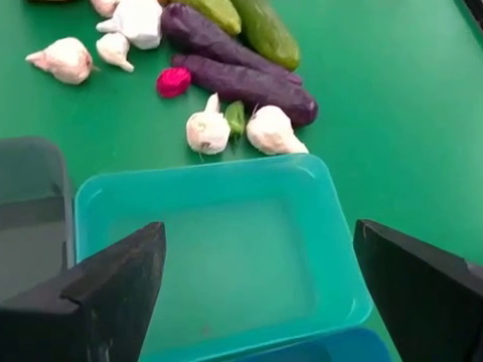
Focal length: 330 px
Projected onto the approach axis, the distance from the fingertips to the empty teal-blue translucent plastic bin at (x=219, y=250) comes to 15 cm.
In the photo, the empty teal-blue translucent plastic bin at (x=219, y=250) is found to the left of the gripper.
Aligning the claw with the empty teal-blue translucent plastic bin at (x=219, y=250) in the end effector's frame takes 2 cm to the left and 10 cm down.
